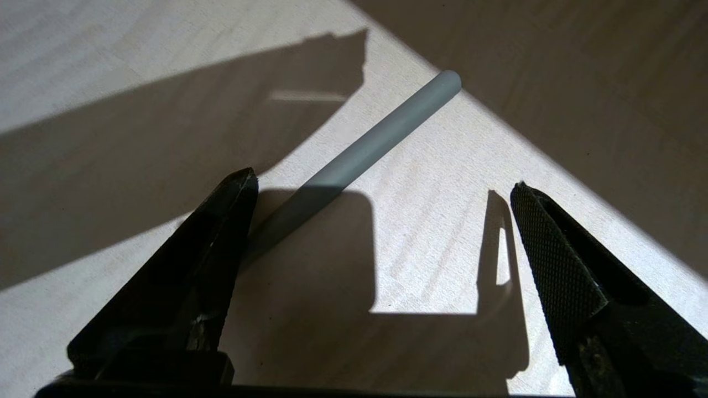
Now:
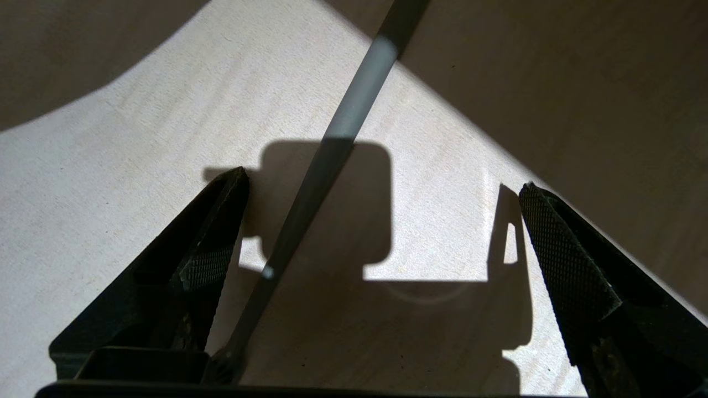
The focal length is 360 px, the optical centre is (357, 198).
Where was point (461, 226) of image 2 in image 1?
hidden
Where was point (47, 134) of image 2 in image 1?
hidden
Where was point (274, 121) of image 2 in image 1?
[435, 206]
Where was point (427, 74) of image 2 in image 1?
[567, 162]
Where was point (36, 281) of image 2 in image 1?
hidden
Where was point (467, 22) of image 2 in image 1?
[596, 115]
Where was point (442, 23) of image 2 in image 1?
[575, 116]
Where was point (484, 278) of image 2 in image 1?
hidden
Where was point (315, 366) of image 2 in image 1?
out of view
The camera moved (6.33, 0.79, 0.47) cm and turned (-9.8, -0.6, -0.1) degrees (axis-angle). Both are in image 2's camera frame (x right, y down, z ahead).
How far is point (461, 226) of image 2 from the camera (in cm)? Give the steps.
Same point in image 1: hidden, so can't triangulate
Depth ≈ 14.2 cm
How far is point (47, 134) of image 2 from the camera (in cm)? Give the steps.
Same point in image 1: hidden, so can't triangulate
Depth ≈ 12.7 cm
